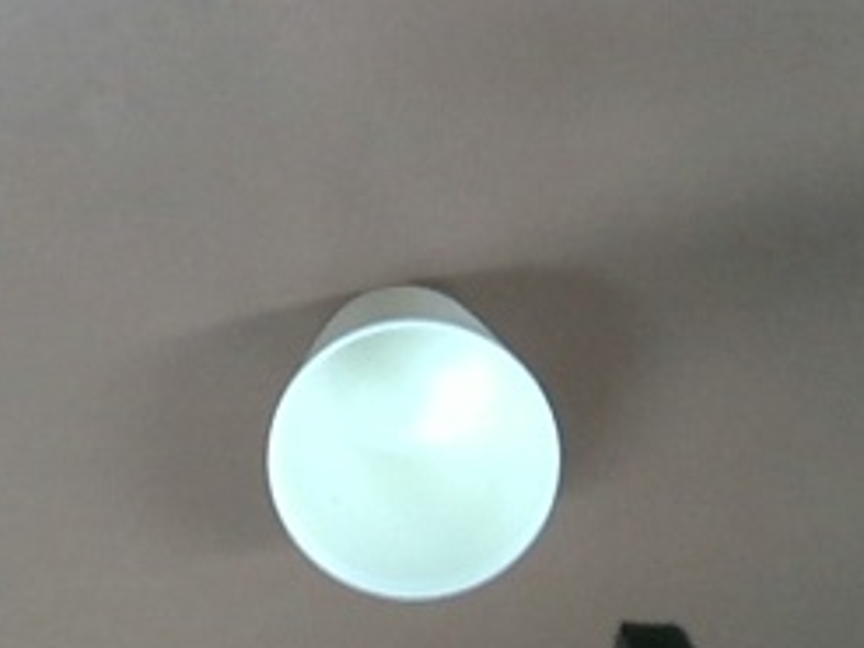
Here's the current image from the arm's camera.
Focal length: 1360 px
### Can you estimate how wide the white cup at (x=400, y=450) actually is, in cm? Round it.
about 8 centimetres

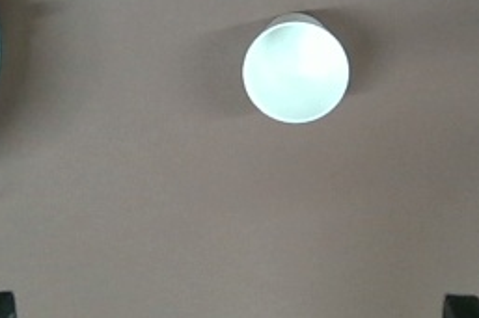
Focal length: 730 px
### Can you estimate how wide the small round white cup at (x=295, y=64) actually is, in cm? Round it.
about 8 centimetres

